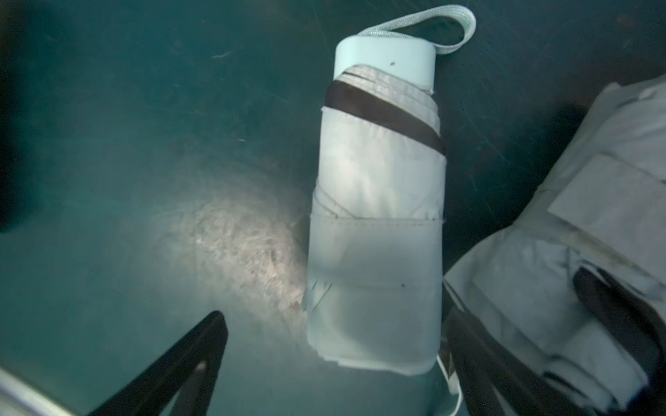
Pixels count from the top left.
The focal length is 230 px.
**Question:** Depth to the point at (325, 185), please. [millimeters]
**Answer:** 114 mm

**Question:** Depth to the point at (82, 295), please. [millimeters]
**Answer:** 165 mm

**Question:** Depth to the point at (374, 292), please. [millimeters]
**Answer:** 109 mm

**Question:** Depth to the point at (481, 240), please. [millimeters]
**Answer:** 145 mm

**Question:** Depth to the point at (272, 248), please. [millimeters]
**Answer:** 154 mm

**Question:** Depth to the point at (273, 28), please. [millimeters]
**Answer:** 150 mm

